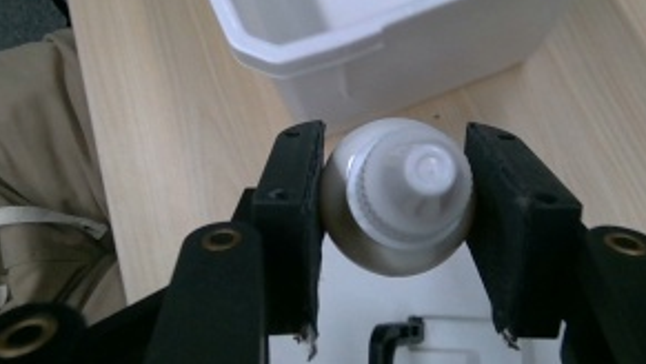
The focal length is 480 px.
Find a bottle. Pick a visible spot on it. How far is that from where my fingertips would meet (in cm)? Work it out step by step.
Where the fingertips would meet: pixel (383, 161), depth ≈ 11.2 cm
Bottle: pixel (398, 211), depth ≈ 8.2 cm
Ahead = object depth − fingertip depth = 8.2 − 11.2 = -3.0 cm
Right of the fingertips ≈ 0.0 cm
Down from the fingertips ≈ 0.6 cm
Total distance = √(ahead² + right² + down²) = √((-3.0)² + 0.0² + 0.6²) = 3.1 cm
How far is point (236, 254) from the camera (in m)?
0.067
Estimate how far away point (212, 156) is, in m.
0.295
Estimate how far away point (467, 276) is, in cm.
24.0
